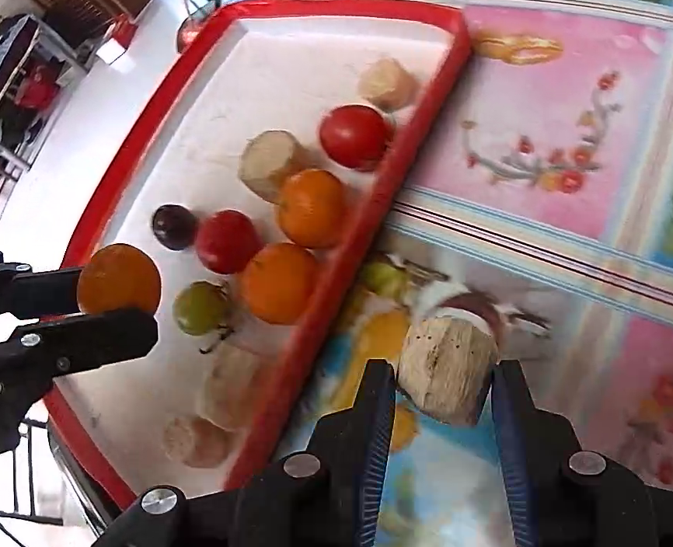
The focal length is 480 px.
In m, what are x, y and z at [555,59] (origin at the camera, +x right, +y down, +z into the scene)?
(0.105, -0.108, 0.202)

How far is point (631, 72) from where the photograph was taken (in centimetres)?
17.7

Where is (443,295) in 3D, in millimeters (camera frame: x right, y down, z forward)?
(43, 9, 190)

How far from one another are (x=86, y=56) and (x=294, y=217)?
13.196 ft

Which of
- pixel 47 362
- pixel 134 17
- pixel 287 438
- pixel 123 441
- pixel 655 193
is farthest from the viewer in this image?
pixel 134 17

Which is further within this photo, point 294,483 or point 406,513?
point 406,513

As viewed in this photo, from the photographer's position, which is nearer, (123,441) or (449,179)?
(449,179)

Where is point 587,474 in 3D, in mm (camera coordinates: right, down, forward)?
(42, 36, 70)

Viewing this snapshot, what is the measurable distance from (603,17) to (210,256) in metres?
0.237

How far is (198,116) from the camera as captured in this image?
1.035 ft

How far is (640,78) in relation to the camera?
0.572 feet

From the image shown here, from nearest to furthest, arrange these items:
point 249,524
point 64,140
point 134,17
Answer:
point 249,524
point 64,140
point 134,17

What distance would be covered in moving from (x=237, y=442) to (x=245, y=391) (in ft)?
0.109

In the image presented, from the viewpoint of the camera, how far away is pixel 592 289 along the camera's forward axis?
0.159 m

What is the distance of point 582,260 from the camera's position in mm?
164

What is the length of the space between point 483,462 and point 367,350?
6.8 centimetres

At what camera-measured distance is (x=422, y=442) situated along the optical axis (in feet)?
0.567

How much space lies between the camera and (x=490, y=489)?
6.02 inches

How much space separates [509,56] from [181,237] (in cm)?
20.2

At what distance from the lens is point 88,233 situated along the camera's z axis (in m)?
0.300

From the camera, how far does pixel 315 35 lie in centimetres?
28.7

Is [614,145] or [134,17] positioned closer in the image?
[614,145]

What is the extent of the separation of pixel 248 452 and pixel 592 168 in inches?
7.26
